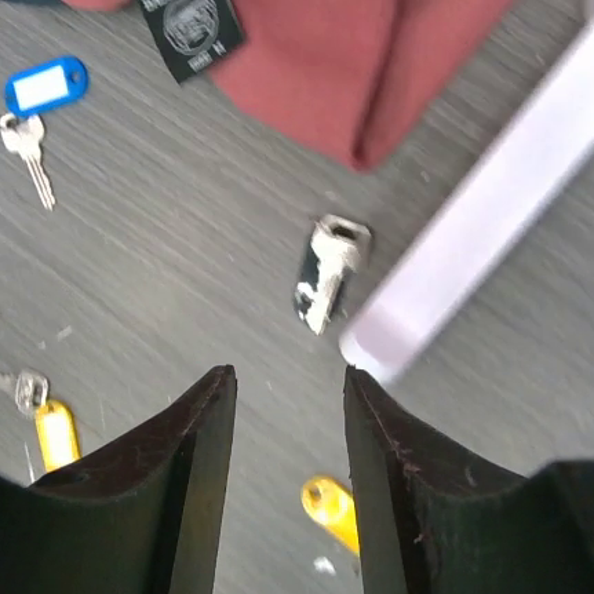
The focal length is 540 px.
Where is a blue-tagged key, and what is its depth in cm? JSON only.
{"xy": [53, 84], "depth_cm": 26.9}
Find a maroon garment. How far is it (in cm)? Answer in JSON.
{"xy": [345, 59], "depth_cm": 21.1}
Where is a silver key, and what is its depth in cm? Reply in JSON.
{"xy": [22, 135], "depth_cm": 28.2}
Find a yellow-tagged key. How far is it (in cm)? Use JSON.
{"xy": [53, 419], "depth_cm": 29.8}
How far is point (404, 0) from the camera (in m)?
0.209
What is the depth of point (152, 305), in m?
0.278
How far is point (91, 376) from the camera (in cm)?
29.4
